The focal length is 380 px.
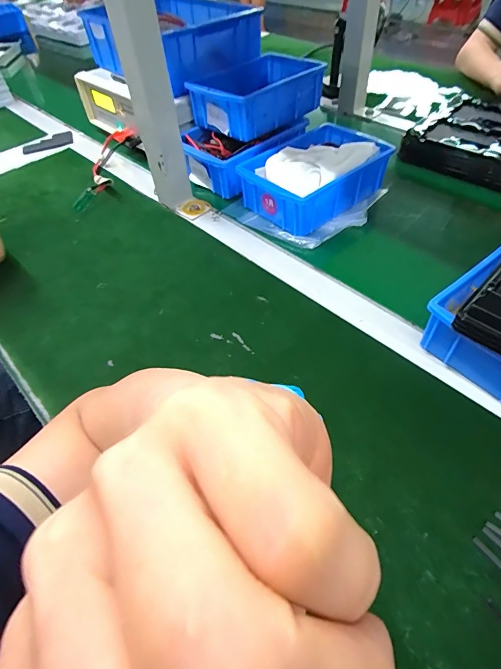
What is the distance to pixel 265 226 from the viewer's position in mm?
550

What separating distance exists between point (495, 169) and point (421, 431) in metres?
0.480

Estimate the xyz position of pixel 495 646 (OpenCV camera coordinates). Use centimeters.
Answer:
(15.9, 20.2, 24.7)

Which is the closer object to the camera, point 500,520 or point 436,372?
point 500,520

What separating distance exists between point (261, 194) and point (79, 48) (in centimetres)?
110.3

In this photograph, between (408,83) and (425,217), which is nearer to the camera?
(425,217)

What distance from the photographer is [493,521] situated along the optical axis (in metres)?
0.290

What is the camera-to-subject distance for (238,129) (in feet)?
1.831

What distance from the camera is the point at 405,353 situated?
1.297 ft

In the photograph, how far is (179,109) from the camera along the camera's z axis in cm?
60.3

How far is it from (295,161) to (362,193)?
0.112 metres

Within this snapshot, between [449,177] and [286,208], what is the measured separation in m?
0.326

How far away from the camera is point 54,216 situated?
59.0 cm

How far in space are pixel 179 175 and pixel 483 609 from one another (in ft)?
1.883

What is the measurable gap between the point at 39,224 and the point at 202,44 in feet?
1.218

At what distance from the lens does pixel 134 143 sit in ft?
2.215

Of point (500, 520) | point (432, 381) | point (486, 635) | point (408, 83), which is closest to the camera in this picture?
point (486, 635)

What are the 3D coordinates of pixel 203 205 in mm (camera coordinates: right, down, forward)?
(-72, -197, 580)

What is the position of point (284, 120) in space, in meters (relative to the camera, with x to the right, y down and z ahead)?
(0.053, -0.337, 0.600)

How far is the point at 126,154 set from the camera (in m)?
0.715

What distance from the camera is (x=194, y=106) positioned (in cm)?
59.6

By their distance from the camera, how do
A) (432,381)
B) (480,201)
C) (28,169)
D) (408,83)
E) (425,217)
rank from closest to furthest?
(432,381) < (425,217) < (480,201) < (28,169) < (408,83)

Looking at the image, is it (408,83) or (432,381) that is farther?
(408,83)
